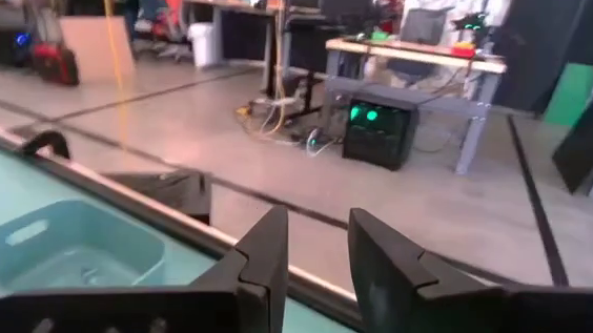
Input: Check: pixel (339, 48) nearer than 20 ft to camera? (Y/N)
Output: Y
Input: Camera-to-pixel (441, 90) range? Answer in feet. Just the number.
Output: 8.7
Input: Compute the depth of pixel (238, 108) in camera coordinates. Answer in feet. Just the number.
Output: 11.0
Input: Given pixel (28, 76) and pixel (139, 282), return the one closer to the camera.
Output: pixel (139, 282)
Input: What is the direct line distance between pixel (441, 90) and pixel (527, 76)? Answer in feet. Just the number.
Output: 6.2
